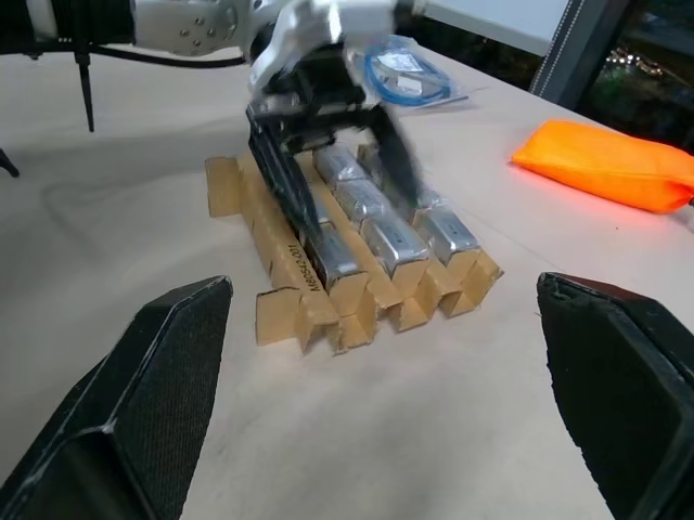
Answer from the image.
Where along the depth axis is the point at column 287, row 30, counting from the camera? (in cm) I'd estimate 22.6 centimeters.
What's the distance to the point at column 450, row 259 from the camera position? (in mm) It's about 294 millimeters away.
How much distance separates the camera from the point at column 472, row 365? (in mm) Estimated at 284 millimeters.
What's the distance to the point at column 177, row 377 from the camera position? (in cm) Estimated at 7.1 centimeters.
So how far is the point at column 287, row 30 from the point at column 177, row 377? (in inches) ~8.2 inches
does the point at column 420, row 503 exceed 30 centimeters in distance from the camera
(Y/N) N.
